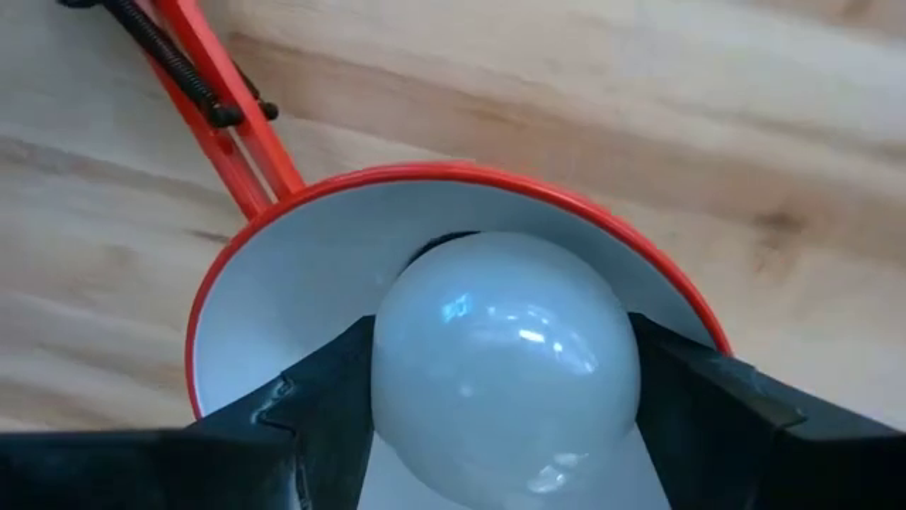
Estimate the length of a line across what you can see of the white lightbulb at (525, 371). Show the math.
Actual size ≈ 5.3 cm
Edges: (373, 371), (640, 371)
Apparent size = 640 - 373 = 267 px
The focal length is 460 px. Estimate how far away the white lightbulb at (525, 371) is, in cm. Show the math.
Depth = focal length * actual size / apparent size = 460 * 5.3 / 267 = 9.1 cm
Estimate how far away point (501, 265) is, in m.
0.09
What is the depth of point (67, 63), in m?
0.20
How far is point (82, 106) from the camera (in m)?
0.20
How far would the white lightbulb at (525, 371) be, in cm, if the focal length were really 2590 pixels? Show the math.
Depth = focal length * actual size / apparent size = 2590 * 5.3 / 267 = 51.4 cm
